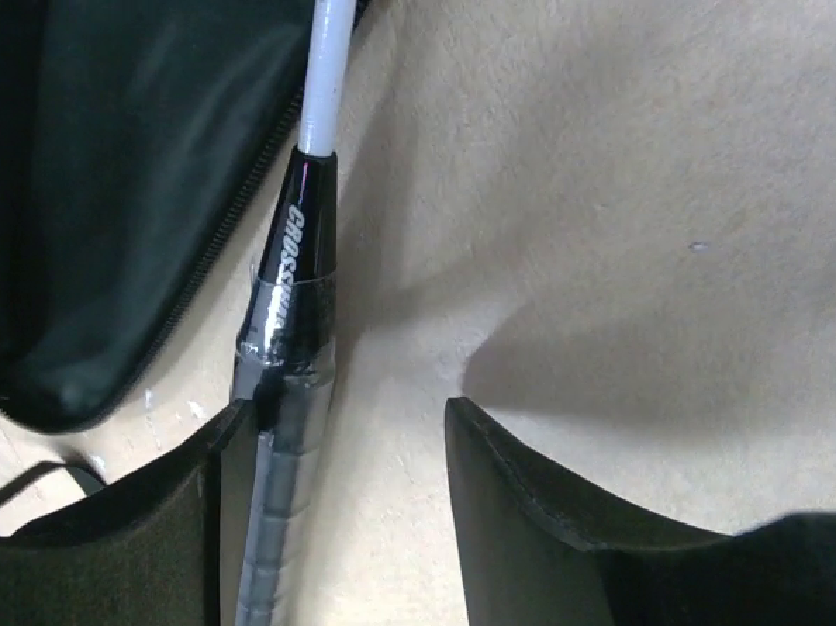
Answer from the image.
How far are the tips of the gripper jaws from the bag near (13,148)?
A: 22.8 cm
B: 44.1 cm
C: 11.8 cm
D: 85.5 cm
C
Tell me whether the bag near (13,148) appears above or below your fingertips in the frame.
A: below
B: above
B
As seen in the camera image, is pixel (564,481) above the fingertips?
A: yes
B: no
B
